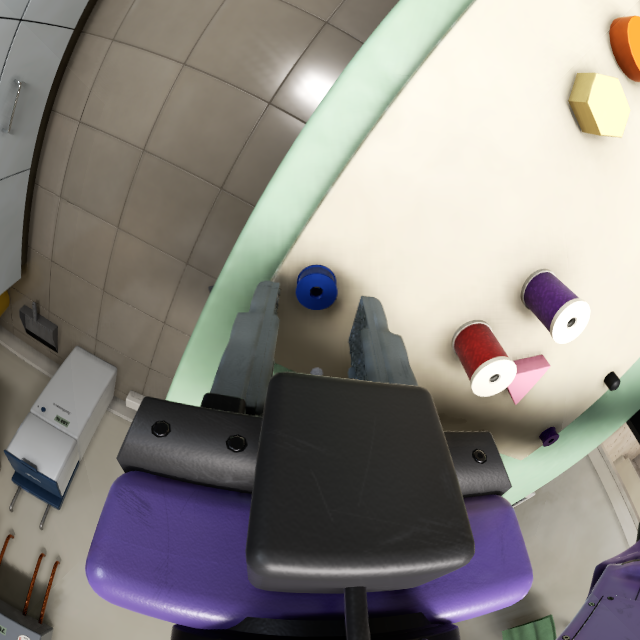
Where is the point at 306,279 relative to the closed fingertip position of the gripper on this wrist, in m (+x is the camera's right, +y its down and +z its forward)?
(-0.005, -0.018, 0.013)

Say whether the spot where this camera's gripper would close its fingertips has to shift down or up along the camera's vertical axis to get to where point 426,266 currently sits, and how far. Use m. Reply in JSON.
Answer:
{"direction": "up", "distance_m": 0.028}

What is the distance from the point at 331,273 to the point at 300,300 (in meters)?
0.024

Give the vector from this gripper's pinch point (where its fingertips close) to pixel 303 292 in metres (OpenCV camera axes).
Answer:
(-0.007, -0.011, 0.017)

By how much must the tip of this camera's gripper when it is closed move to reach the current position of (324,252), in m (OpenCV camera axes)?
(0.004, -0.034, 0.016)

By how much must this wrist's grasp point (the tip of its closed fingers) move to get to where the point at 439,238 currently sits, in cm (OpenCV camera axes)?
(7.0, -4.3, 1.1)

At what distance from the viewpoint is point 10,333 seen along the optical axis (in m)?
1.216

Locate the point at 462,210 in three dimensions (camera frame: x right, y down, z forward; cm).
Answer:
(8.0, -6.1, 15.9)

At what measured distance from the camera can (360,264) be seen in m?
0.179

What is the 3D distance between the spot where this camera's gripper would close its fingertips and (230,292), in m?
0.073

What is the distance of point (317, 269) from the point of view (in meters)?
0.176

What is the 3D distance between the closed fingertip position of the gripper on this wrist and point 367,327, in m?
0.035

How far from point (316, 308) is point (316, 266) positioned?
2.4cm

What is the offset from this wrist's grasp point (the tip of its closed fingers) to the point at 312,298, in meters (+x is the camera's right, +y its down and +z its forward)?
(-0.002, -0.008, 0.019)

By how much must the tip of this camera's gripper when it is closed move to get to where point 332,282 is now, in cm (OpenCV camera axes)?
(0.9, -1.7, 1.4)

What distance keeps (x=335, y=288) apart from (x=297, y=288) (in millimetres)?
21

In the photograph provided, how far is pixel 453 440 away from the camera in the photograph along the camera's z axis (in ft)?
0.245

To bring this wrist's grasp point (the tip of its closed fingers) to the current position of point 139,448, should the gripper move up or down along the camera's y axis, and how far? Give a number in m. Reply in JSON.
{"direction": "down", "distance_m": 0.031}

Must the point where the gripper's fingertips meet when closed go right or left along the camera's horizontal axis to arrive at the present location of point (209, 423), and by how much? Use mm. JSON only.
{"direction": "left", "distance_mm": 23}

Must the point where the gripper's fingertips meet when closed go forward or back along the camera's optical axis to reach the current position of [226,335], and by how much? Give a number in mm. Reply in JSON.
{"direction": "forward", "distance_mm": 64}
